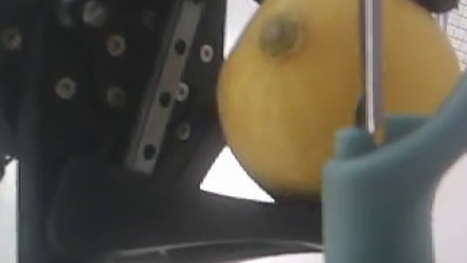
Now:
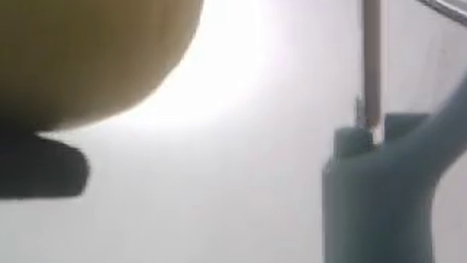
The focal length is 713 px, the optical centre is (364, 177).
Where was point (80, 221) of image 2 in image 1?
out of view
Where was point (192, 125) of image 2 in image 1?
out of view
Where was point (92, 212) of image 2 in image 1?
out of view
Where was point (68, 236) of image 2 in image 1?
out of view
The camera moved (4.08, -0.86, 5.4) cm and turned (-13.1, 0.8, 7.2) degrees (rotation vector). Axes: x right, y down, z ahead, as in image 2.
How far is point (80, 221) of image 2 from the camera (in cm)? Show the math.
In image 1: out of view, so can't triangulate
Estimated depth ≈ 54.9 cm
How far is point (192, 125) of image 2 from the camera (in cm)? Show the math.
In image 1: out of view, so can't triangulate
Estimated depth ≈ 45.0 cm
